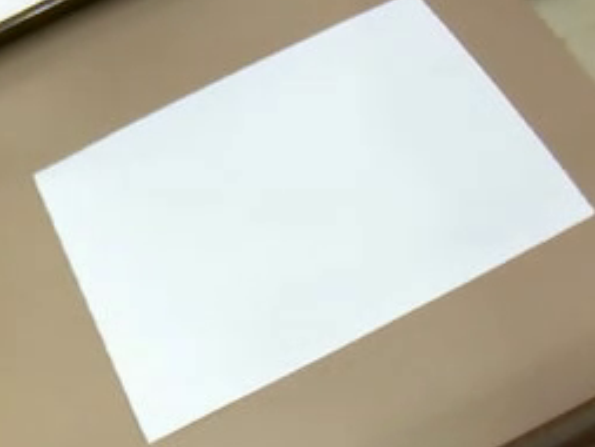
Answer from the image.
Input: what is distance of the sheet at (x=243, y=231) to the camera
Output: 50.9cm
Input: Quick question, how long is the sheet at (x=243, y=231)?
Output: 29.5cm
